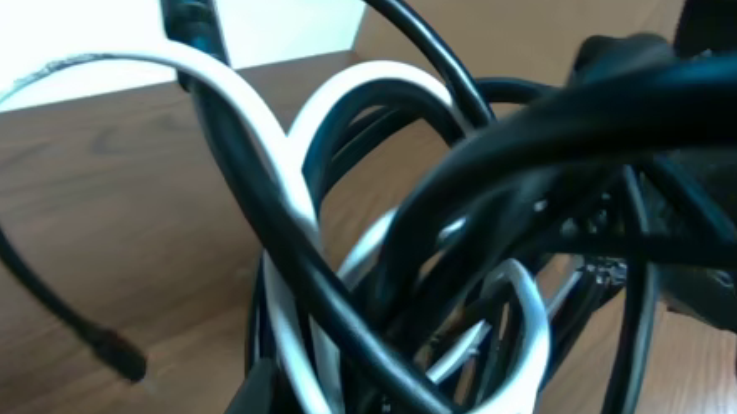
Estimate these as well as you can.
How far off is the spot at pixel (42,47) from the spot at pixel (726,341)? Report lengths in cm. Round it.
91
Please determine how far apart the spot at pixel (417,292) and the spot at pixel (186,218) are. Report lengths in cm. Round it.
49
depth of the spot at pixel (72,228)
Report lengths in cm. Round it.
48
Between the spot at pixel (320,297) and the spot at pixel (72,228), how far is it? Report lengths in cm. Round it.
47
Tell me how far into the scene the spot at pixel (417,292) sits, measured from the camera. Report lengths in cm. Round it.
9
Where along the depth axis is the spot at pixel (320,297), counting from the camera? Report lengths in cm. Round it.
8
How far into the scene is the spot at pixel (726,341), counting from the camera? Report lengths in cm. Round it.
76
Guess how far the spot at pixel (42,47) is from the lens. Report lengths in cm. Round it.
54
